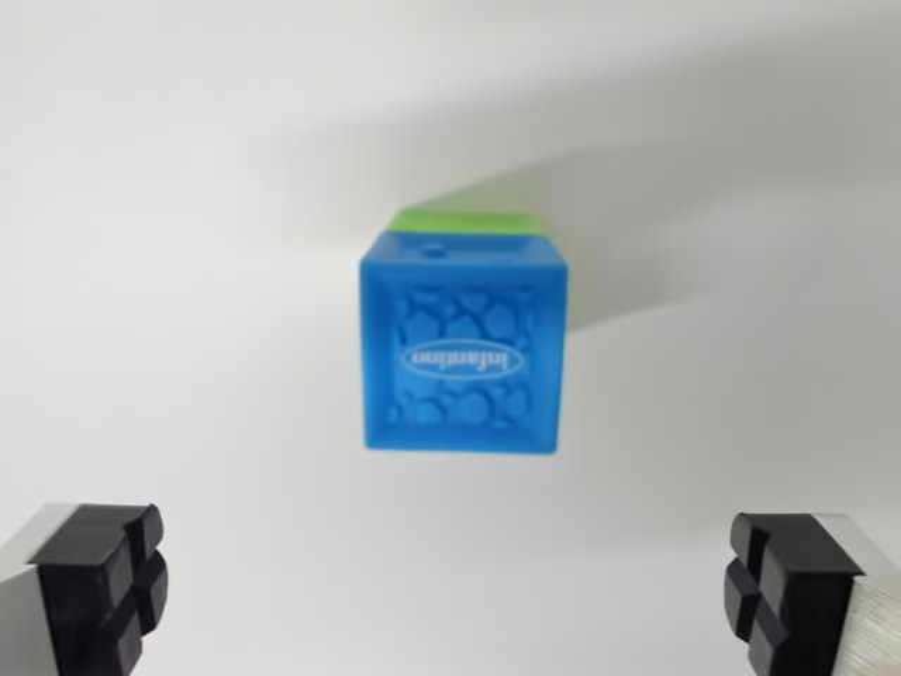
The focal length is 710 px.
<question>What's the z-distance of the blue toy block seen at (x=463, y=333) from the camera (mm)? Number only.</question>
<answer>187</answer>
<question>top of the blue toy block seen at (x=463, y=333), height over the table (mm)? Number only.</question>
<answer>109</answer>
